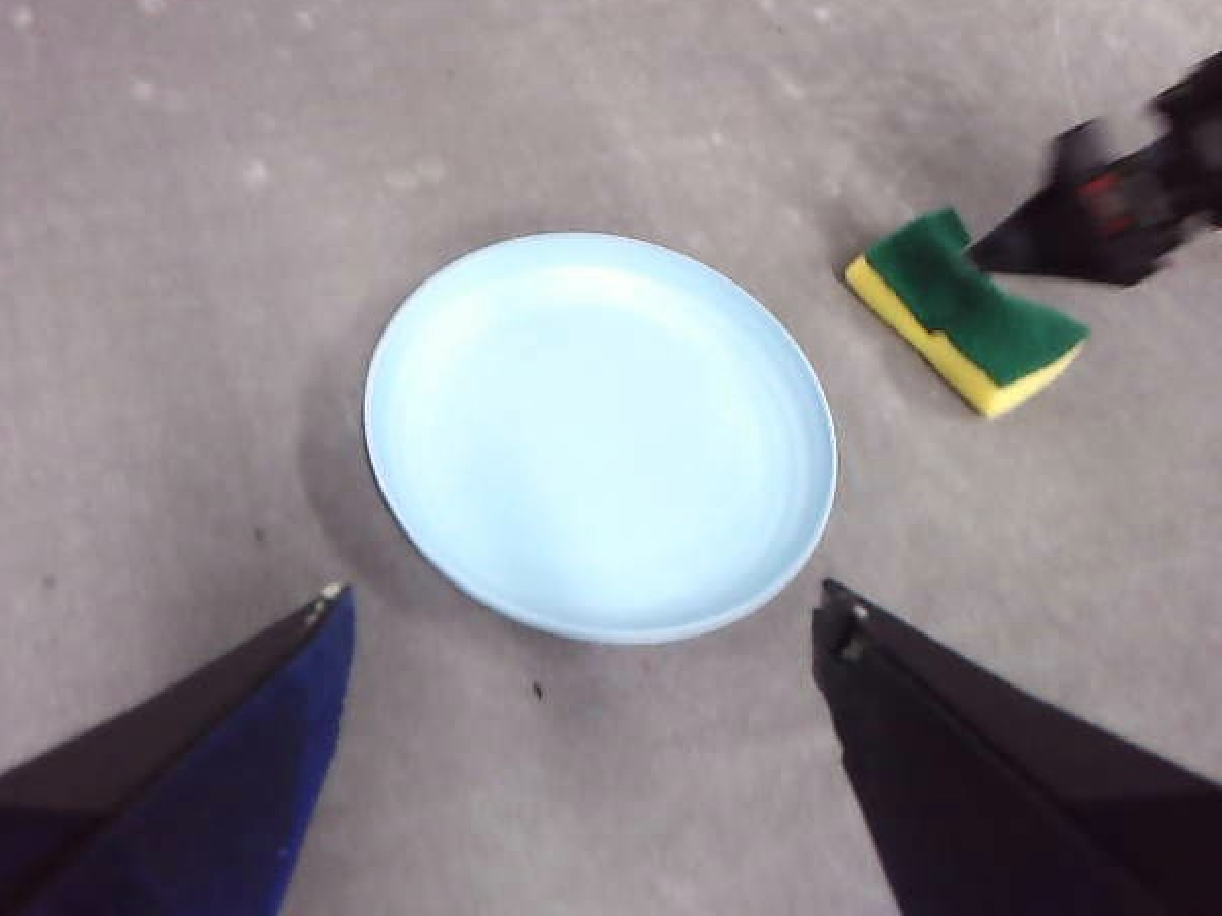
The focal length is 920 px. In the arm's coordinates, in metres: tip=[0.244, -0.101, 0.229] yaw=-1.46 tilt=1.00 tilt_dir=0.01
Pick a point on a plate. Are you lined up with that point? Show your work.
Plate: at (600, 433)
Where the gripper would land if it went straight down: (487, 896)
Offset right in the picture ≈ 0.037 m
Offset up in the picture ≈ 0.182 m
Picture right, in the arm's axes = (cos(yaw), sin(yaw)) = (cos(-1.46), sin(-1.46)) = (0.111, -0.994)
Picture up, in the arm's axes = (-sin(yaw), cos(yaw)) = (0.994, 0.111)
Move = offset right * picture right + offset up * picture up = 0.037 * (0.111, -0.994) + 0.182 * (0.994, 0.111) = (0.185, -0.017) m
Goal = tip + move = (0.244, -0.101) + (0.185, -0.017) = (0.429, -0.118) m
Length of the move = sqrt(0.185^2 + (-0.017)^2) = 0.186 m
Lined up (within 0.02 m)? 0.186 >= 0.02, so no
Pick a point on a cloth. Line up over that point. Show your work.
Cloth: at (965, 313)
Where the gripper would land if it went straight down: (487, 896)
Offset right in the picture ≈ 0.214 m
Offset up in the picture ≈ 0.255 m
Picture right, in the arm's axes = (cos(yaw), sin(yaw)) = (cos(-1.46), sin(-1.46)) = (0.111, -0.994)
Picture up, in the arm's axes = (-sin(yaw), cos(yaw)) = (0.994, 0.111)
Move = offset right * picture right + offset up * picture up = 0.214 * (0.111, -0.994) + 0.255 * (0.994, 0.111) = (0.277, -0.184) m
Goal = tip + move = (0.244, -0.101) + (0.277, -0.184) = (0.521, -0.285) m
Length of the move = sqrt(0.277^2 + (-0.184)^2) = 0.333 m
Already lined up (within 0.02 m)? 0.333 >= 0.02, so no
